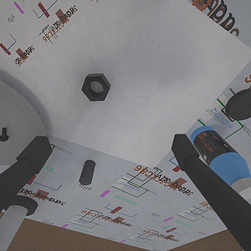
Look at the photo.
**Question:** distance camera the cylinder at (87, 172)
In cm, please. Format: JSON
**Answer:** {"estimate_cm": 28.3}

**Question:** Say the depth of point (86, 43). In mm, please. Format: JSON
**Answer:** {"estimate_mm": 187}

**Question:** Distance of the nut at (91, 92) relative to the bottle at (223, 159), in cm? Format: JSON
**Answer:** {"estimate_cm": 22.9}

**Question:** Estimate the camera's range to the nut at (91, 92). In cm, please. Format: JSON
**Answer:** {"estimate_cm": 21.4}

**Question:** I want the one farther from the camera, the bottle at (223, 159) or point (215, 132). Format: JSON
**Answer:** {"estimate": "point (215, 132)"}

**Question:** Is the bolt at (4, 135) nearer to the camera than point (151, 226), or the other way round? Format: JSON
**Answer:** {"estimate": "bolt at (4, 135)"}

